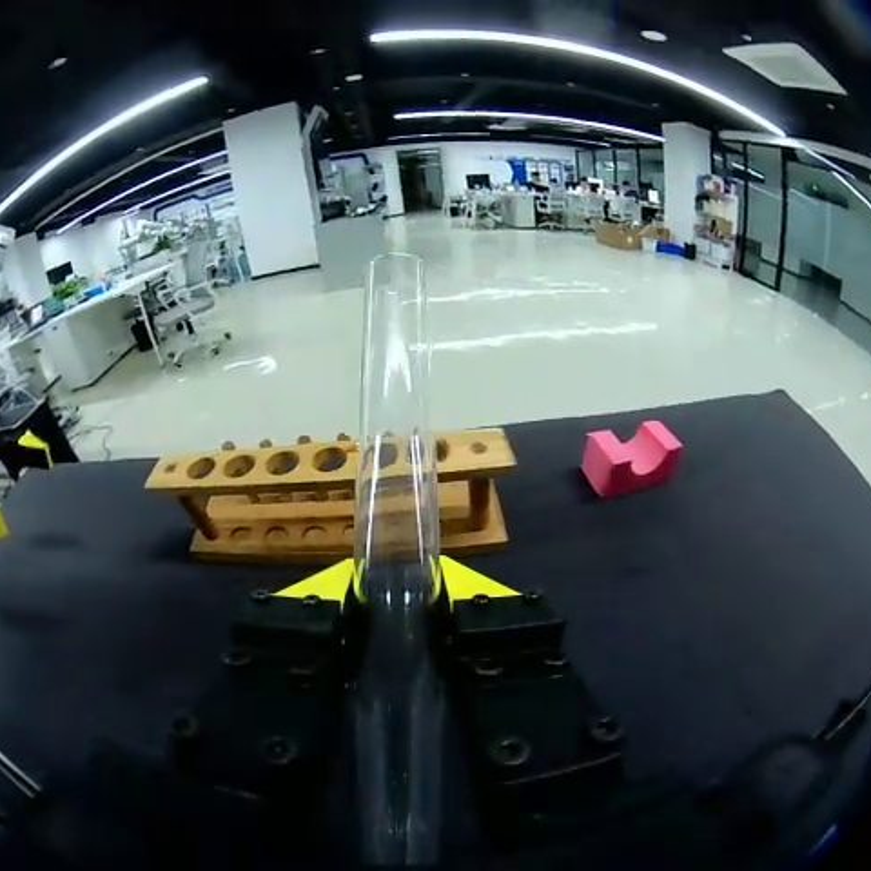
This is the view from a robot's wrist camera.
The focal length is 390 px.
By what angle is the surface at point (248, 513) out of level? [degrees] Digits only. 5
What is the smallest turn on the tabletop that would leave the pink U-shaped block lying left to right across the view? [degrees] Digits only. 9
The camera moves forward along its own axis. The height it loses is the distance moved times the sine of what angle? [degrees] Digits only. 37
